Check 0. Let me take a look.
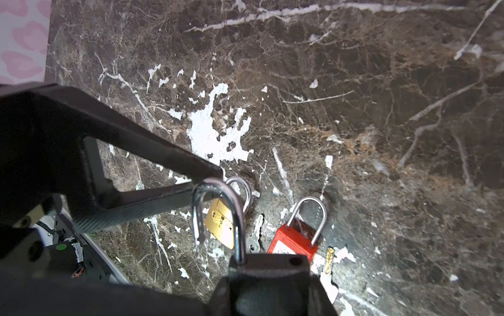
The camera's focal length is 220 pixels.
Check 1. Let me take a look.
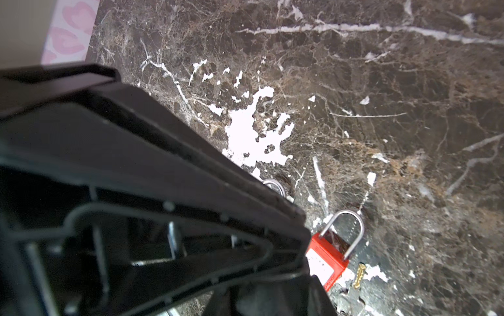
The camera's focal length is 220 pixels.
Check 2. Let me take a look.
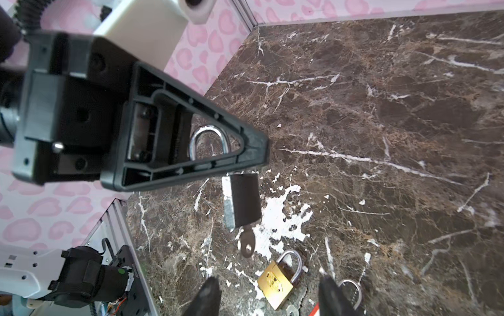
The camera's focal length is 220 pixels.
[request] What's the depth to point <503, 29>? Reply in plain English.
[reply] 29.6 centimetres, roughly.
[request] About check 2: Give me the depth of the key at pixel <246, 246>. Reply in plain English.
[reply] 37.0 centimetres from the camera.
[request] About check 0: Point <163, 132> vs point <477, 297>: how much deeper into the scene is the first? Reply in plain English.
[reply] Around 17.2 centimetres deeper.
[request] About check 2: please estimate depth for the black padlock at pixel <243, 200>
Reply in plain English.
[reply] About 13.1 centimetres from the camera.
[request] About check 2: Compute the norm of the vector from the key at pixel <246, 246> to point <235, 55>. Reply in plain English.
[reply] They're about 60.0 centimetres apart.
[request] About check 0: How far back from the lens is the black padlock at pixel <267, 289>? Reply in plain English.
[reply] I'd estimate 7.8 centimetres.
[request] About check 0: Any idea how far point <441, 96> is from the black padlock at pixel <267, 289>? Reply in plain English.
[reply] I get 17.7 centimetres.
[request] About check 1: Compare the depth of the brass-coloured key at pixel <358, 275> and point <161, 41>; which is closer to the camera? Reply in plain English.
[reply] The brass-coloured key at pixel <358, 275>, it seems.
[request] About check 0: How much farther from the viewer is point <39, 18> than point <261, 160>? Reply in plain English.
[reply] Approximately 29.7 centimetres.
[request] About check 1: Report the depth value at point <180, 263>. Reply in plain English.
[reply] It's roughly 7.7 centimetres from the lens.
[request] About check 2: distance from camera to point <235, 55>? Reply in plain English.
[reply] About 75.2 centimetres from the camera.
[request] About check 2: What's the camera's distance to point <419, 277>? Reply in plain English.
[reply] Looks like 22.9 centimetres.
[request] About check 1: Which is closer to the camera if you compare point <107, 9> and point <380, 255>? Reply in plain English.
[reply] Point <380, 255> sits closer.
